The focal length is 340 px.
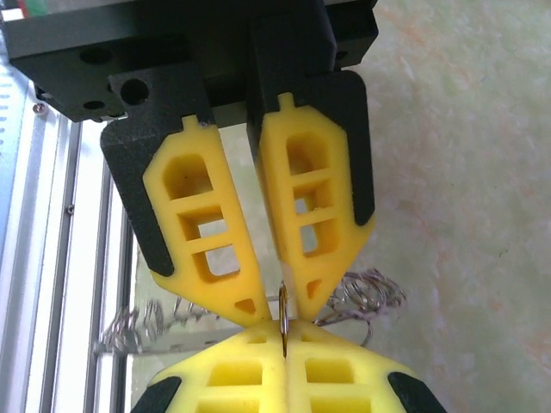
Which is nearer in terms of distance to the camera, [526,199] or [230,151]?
[230,151]

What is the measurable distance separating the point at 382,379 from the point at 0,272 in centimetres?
30.7

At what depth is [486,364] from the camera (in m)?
0.286

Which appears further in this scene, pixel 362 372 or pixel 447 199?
pixel 447 199

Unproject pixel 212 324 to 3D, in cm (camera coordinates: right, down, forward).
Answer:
(-5.2, 9.4, 26.7)

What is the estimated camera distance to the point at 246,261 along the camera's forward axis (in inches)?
3.45

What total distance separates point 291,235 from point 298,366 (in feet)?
0.108

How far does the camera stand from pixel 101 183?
286 mm

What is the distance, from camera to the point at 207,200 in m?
0.082

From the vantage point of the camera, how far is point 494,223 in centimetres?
32.2

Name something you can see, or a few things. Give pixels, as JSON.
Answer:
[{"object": "keyring", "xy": [283, 302]}]

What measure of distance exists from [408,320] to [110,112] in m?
0.278

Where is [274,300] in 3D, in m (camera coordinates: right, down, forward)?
(-0.003, 0.076, 0.273)

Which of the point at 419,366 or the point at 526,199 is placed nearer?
the point at 419,366

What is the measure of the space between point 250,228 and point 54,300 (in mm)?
164

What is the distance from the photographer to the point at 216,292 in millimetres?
88

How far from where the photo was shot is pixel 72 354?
251 millimetres

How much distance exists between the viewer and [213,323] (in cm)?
26.7
